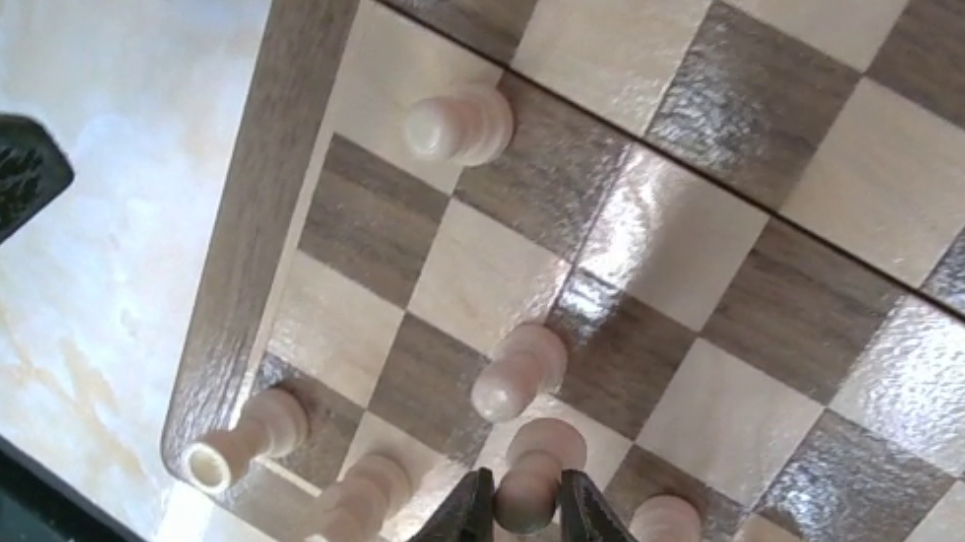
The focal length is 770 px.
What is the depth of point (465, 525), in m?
0.111
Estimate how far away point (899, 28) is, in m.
0.135
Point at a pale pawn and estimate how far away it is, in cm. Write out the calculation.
Pixel: (268, 428)
Opposite edges: (188, 480), (301, 404)
Span in the image = sqrt((301 - 188)^2 + (480 - 404)^2) = 136 px
True span ≈ 3.3 cm
Depth = focal length * true span / span in the image = 770 * 3.3 / 136 = 18.7 cm
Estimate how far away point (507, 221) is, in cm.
16.7
